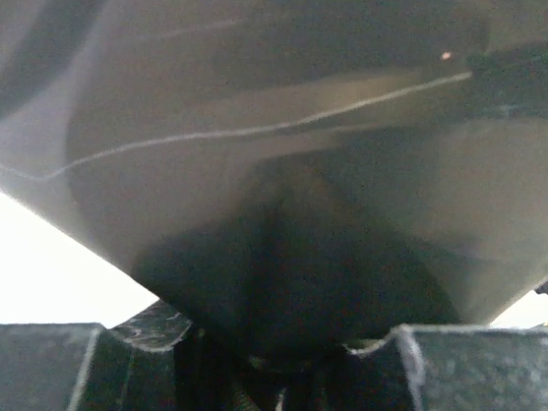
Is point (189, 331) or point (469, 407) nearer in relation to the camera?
point (469, 407)

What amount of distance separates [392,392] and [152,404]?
0.028 m

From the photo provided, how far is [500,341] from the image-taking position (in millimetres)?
33

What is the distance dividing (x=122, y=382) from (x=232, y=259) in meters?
0.031

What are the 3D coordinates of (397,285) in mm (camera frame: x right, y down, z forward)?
(21, 14, 72)

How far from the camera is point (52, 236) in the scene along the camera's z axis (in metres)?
0.500

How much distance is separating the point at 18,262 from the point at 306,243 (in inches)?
19.14

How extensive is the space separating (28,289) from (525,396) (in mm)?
507

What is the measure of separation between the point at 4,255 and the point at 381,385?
20.17 inches

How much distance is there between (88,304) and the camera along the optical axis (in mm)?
481

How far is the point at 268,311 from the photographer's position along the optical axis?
73 millimetres

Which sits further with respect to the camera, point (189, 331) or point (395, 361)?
point (189, 331)

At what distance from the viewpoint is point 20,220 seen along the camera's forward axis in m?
0.485

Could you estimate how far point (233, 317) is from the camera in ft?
0.243

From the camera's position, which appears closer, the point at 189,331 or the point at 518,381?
the point at 518,381

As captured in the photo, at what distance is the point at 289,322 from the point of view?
0.075 meters

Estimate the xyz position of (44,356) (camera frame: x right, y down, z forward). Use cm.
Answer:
(-1.7, 1.1, 3.2)

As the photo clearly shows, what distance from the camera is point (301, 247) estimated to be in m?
0.066

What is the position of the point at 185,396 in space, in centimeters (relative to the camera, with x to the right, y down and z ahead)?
(-1.1, 2.3, 5.2)

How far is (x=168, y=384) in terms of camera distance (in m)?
0.050
